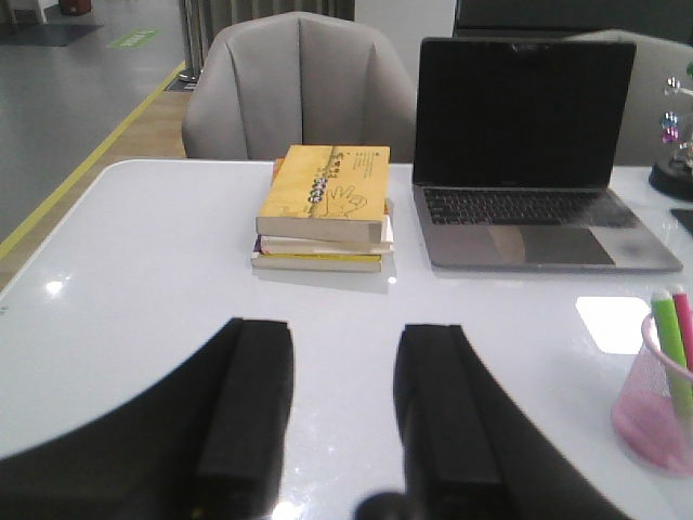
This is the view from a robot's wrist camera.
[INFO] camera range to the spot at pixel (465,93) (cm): 75.3
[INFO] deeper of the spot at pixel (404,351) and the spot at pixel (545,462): spot at pixel (404,351)
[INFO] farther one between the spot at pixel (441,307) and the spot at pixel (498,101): spot at pixel (498,101)
